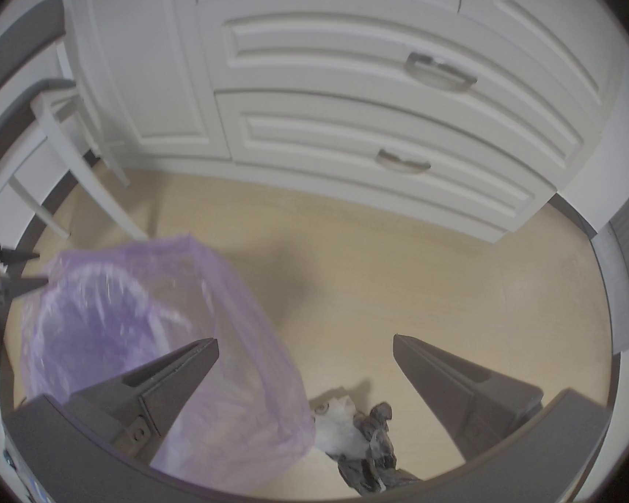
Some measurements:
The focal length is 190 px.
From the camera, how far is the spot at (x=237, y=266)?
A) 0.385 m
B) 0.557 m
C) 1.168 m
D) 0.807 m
A
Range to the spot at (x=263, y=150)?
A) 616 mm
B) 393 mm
B
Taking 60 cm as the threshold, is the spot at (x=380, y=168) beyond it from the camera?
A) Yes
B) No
B
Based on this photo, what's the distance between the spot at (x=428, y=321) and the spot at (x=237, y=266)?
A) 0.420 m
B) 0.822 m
A
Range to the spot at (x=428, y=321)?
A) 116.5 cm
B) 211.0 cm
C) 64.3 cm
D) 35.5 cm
D
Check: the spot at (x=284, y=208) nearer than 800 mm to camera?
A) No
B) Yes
B
